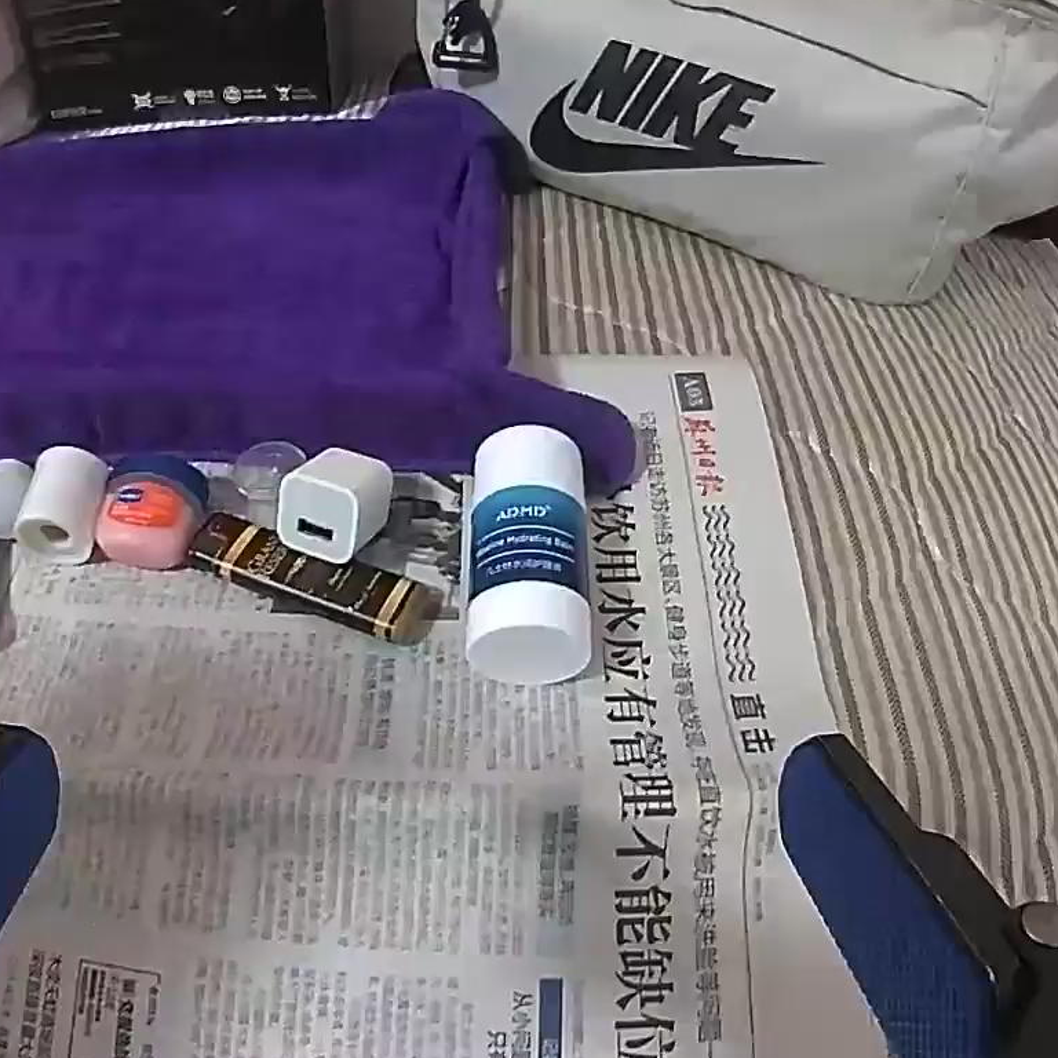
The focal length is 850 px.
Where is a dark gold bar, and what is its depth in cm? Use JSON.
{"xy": [321, 594], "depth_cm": 26.1}
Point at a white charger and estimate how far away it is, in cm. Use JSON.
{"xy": [332, 511], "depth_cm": 26.0}
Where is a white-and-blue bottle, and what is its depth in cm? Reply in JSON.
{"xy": [526, 568], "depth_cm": 23.5}
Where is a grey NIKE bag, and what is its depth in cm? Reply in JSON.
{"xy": [761, 79], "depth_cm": 32.4}
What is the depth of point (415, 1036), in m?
0.180
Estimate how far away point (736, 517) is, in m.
0.281
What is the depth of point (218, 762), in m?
0.224
